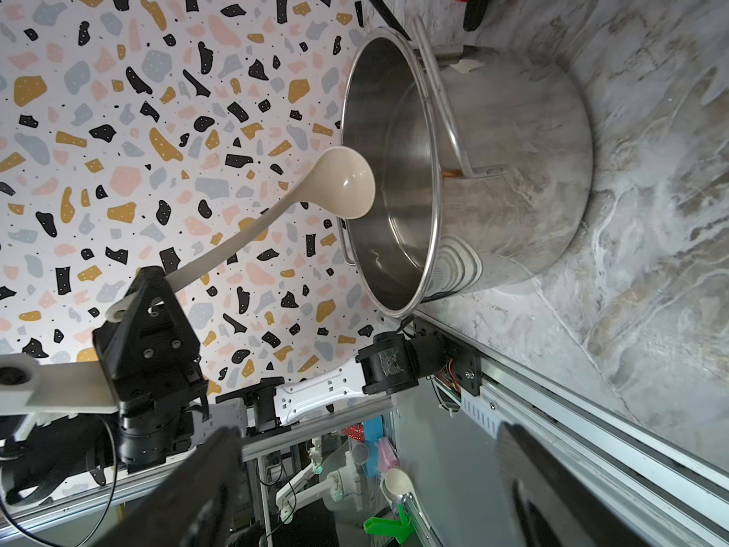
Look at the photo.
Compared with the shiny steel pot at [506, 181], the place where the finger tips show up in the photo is lower.
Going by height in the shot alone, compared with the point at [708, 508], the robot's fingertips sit higher.
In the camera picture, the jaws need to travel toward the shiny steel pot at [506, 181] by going up.
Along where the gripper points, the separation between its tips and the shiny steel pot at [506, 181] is 19.2 cm.
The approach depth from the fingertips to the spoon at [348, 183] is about 28.3 cm.
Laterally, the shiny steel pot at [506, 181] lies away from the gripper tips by 10.4 cm right.
